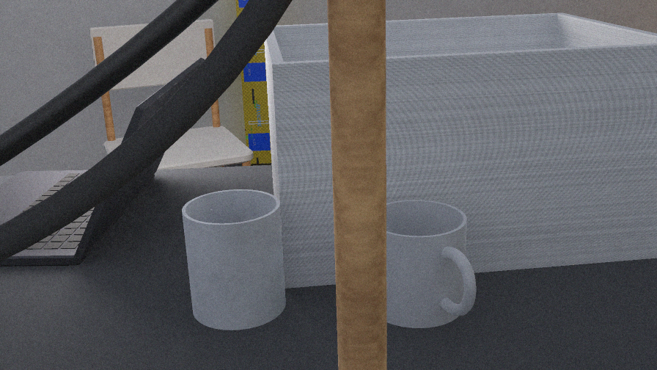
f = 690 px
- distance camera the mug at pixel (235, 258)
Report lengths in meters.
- 0.586m
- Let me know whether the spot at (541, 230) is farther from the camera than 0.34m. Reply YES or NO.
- YES
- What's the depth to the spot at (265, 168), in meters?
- 1.042m
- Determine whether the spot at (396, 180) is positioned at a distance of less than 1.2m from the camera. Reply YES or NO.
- YES
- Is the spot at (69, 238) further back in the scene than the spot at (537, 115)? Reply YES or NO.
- YES
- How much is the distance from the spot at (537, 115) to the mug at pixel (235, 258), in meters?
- 0.311m
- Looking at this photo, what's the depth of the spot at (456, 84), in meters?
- 0.631m
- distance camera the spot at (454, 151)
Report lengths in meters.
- 0.652m
